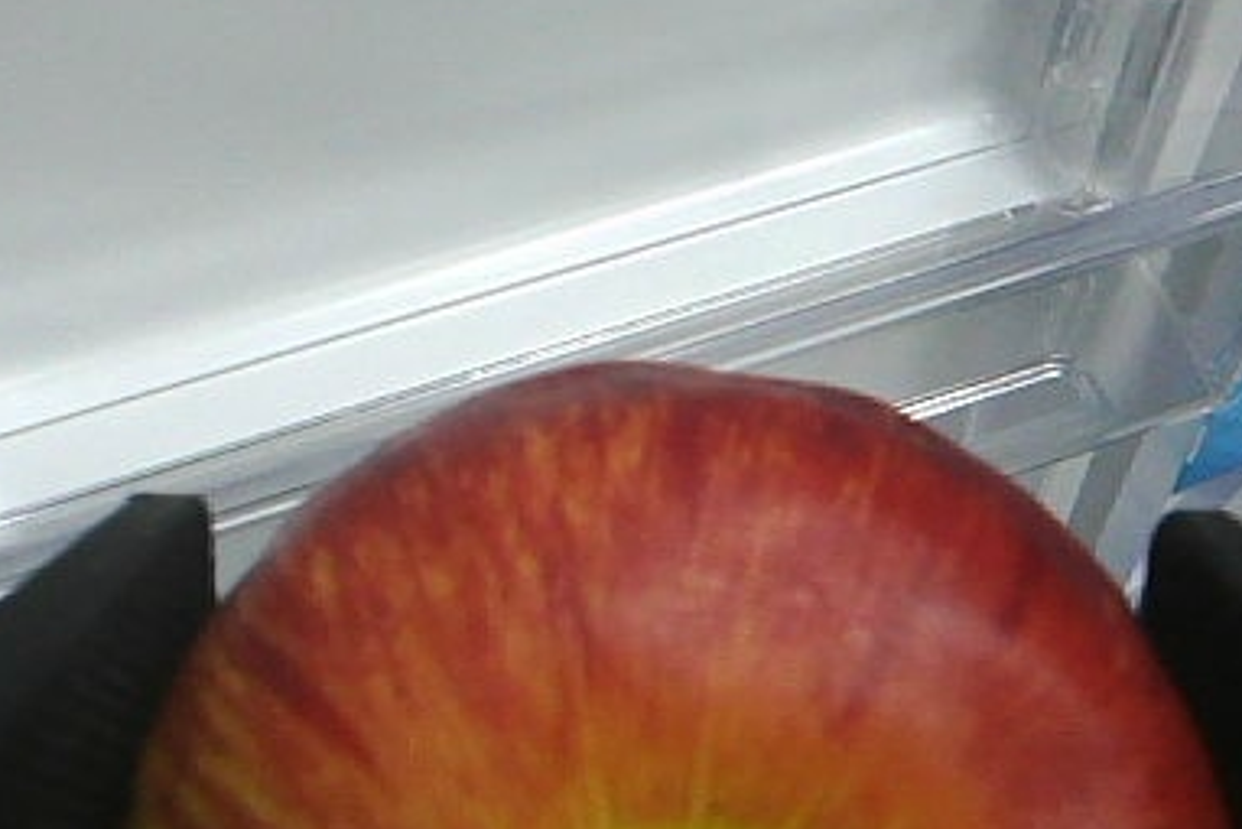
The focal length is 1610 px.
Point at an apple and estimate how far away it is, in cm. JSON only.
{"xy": [674, 707], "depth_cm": 8.5}
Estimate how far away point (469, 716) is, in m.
0.086
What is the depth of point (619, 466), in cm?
9.3
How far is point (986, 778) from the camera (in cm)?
8.6
